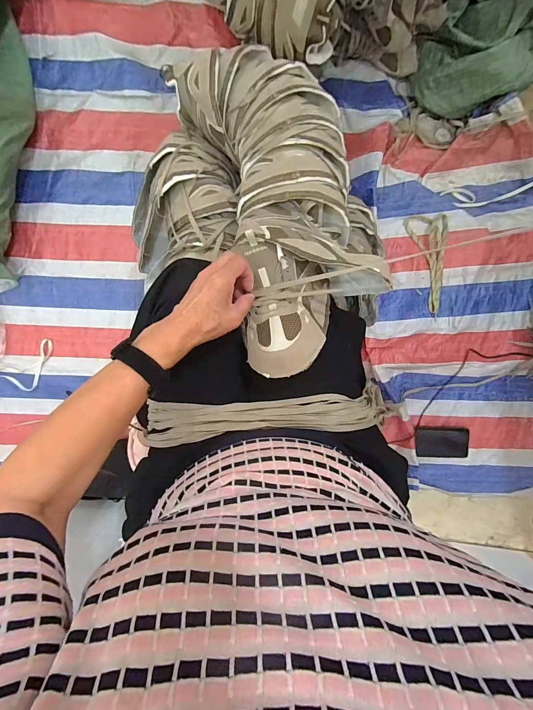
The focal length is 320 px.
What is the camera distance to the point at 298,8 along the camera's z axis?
0.48 m

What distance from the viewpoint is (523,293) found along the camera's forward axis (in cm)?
74.6

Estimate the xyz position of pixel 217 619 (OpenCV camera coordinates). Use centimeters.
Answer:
(-2.6, 14.3, 17.5)

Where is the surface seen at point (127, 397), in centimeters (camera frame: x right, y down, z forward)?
(-13.7, 4.2, 31.8)

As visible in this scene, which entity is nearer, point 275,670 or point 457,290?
point 275,670

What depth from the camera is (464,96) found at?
629 millimetres

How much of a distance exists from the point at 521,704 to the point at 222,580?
15.0 cm

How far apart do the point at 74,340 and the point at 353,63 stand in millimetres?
883

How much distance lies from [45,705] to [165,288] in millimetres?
408

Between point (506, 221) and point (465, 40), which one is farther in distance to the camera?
point (506, 221)

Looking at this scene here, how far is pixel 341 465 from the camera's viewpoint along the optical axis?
0.34 metres

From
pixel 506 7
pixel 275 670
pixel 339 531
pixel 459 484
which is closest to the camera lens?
pixel 275 670

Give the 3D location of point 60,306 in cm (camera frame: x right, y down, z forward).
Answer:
(-48.7, -11.4, 76.2)

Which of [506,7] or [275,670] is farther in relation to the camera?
[506,7]

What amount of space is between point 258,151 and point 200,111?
0.363ft

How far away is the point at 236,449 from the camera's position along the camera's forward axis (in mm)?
367

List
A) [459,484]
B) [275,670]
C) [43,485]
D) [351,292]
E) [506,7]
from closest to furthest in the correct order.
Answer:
[275,670]
[43,485]
[351,292]
[506,7]
[459,484]

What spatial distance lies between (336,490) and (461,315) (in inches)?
24.83

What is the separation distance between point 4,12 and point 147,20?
28.4 cm

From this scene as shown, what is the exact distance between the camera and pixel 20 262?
742 mm

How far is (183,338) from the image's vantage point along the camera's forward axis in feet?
1.17

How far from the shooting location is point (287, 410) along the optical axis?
42.5 cm

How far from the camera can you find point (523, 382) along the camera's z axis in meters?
0.76
